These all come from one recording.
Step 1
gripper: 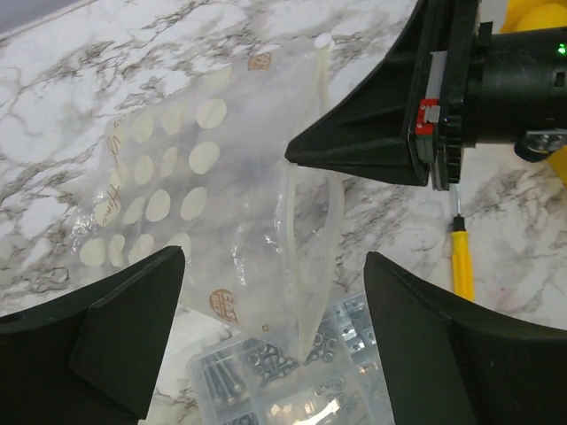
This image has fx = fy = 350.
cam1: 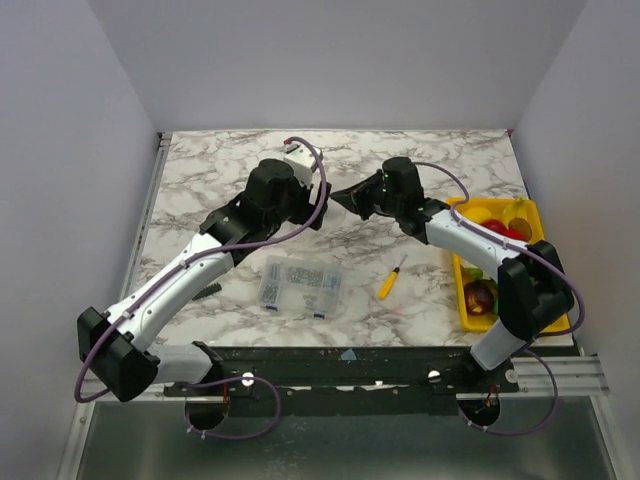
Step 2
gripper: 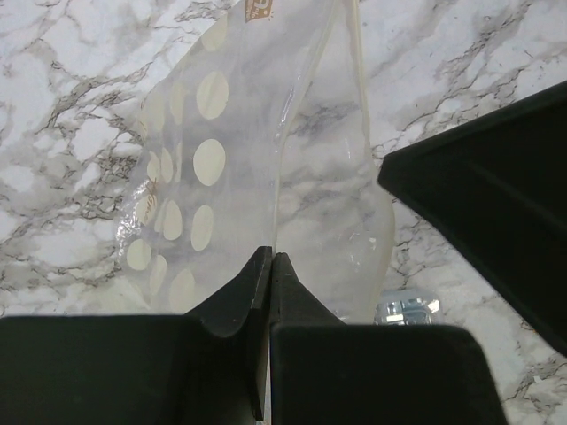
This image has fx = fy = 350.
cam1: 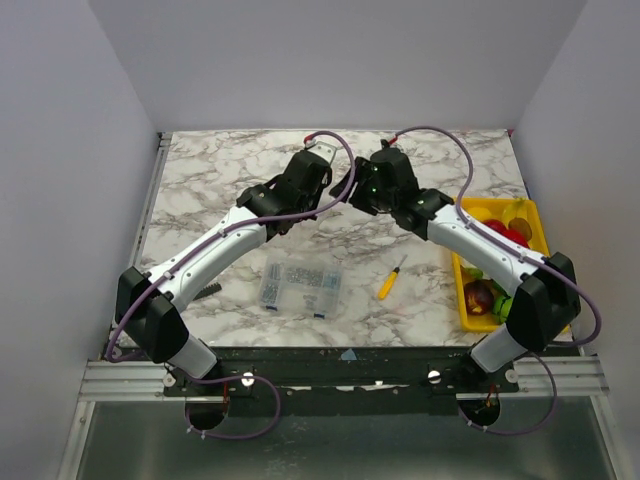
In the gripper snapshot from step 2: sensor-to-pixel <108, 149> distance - 37.9cm
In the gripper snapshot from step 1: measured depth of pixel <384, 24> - 47.6cm
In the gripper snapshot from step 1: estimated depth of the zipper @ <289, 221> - 21.4cm
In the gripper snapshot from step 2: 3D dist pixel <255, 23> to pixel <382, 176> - 30.3cm
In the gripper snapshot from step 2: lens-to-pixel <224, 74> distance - 35.8cm
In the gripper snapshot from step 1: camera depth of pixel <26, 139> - 42.4cm
